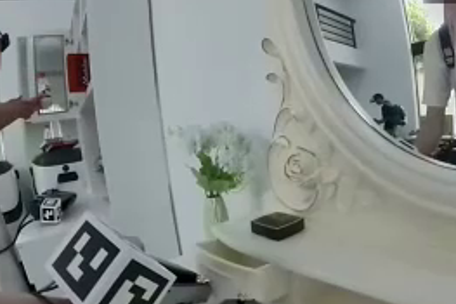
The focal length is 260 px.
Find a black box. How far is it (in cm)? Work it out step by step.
Location: (278, 224)
Edge pixels: (252, 226), (304, 226)
Size in pixels = 304 - 252 = 52 px
Real size ≈ 8.1 cm
Distance from the camera = focal length · real size / size in pixels = 260 · 8.1 / 52 = 40.5 cm
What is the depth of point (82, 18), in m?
1.003
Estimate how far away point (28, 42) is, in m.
2.365
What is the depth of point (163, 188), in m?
1.055
